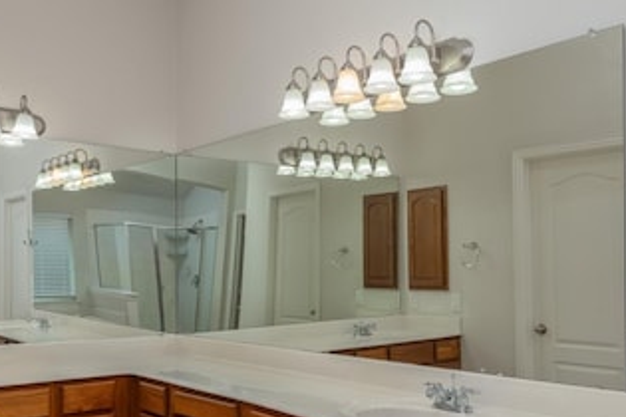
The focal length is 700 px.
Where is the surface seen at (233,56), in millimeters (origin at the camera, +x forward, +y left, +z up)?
(3699, 414, 776)

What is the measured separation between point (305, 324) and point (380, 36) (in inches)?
49.7

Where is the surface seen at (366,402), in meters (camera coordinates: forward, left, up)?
(2.47, -0.19, -0.70)

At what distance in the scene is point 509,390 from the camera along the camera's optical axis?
2261 millimetres

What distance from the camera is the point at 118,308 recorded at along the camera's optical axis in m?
3.69

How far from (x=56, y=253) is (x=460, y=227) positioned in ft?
6.89

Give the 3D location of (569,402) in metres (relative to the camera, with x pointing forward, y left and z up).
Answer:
(2.10, -0.78, -0.59)

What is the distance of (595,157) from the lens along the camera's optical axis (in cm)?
213

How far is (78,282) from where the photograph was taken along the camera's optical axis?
356 centimetres

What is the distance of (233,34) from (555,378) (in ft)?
7.90

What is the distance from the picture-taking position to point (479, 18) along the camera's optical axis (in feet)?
8.19

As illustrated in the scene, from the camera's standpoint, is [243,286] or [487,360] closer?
[487,360]

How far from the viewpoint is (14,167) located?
135 inches

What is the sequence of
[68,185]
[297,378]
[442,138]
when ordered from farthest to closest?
[68,185], [297,378], [442,138]

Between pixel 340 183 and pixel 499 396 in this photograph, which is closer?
pixel 499 396

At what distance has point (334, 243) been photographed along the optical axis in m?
3.00

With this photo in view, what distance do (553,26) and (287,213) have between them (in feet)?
4.74

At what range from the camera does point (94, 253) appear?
366 cm

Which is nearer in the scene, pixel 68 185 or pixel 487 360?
pixel 487 360

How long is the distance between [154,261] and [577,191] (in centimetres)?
240

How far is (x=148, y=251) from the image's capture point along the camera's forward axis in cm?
385

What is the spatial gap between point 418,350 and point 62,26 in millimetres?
2503

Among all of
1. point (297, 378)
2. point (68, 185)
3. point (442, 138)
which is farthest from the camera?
point (68, 185)
